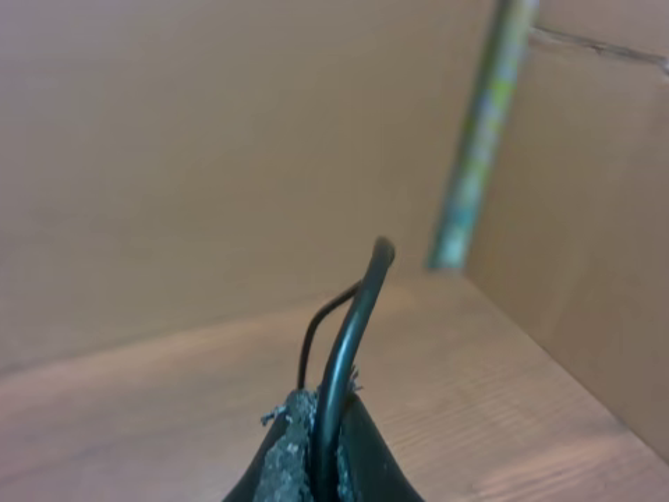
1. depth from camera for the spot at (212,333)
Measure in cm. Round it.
70 cm.
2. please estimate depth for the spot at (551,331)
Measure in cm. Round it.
72 cm.
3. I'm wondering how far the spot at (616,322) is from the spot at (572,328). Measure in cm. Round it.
7 cm.
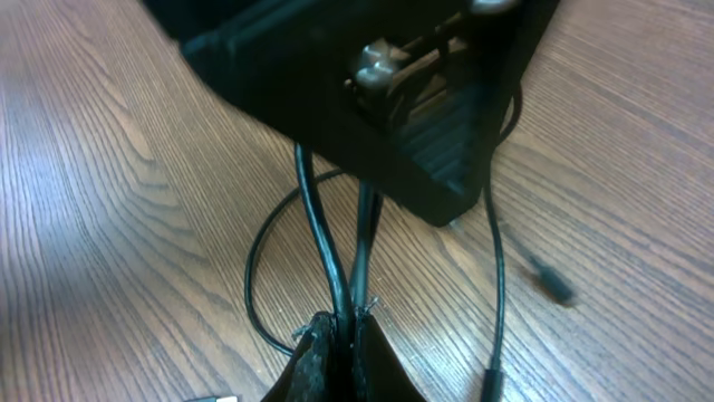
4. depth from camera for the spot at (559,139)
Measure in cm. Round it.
31 cm.
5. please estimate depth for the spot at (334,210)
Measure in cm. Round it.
30 cm.
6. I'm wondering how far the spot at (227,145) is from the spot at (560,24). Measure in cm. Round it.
37 cm.
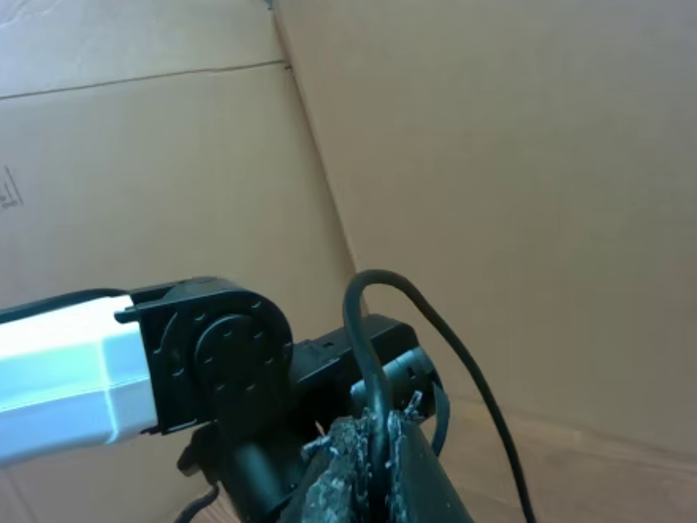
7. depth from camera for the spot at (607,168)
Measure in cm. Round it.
53 cm.
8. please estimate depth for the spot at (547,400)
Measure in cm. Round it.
72 cm.
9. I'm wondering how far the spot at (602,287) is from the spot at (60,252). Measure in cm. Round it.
77 cm.
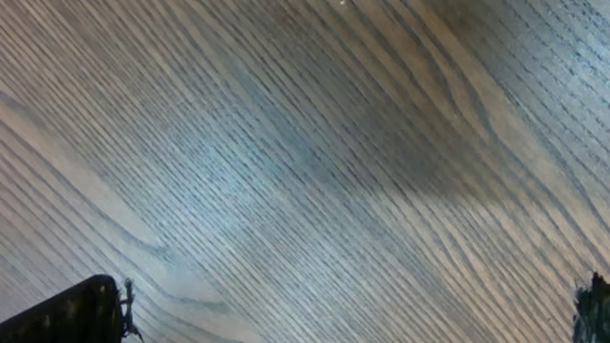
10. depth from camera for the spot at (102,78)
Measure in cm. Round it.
21 cm.
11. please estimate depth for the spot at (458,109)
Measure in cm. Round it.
18 cm.
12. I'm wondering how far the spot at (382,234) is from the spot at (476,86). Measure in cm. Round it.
7 cm.
